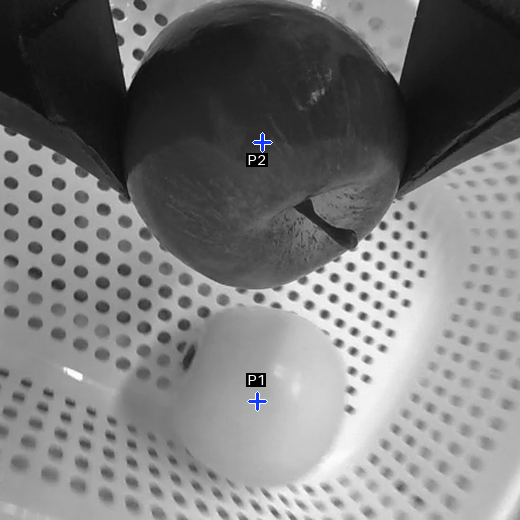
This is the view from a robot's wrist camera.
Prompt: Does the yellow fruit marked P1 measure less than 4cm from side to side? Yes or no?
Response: no

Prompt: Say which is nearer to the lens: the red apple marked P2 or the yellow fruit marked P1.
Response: That's the red apple.

